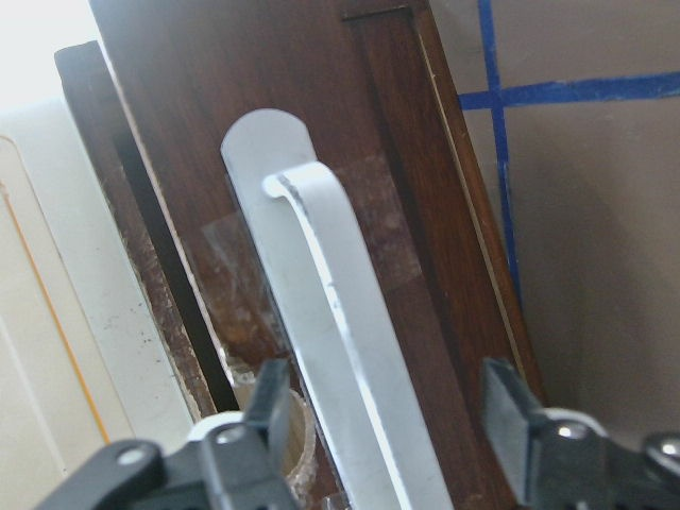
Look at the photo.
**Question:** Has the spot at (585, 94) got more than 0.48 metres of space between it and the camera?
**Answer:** no

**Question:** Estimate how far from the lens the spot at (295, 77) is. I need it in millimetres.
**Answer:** The depth is 214 millimetres.

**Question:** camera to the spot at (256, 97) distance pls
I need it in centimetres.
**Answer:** 18 centimetres from the camera.

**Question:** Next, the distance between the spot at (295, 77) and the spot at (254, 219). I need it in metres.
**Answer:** My estimate is 0.09 metres.

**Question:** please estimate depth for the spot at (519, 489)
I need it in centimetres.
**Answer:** Maybe 12 centimetres.

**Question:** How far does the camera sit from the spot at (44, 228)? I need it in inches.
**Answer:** The depth is 9 inches.

